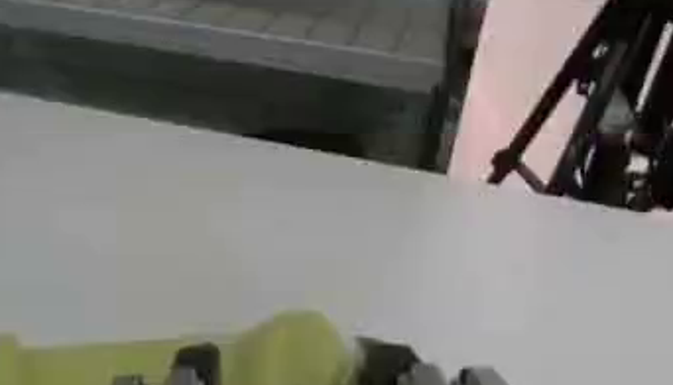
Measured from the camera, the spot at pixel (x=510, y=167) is 1196 mm away.
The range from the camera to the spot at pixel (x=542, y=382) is 237 mm.
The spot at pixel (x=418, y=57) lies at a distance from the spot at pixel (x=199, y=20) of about 287 mm.
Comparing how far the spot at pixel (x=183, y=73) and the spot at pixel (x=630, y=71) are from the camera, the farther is the spot at pixel (x=183, y=73).
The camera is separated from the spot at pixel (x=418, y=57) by 804 mm.
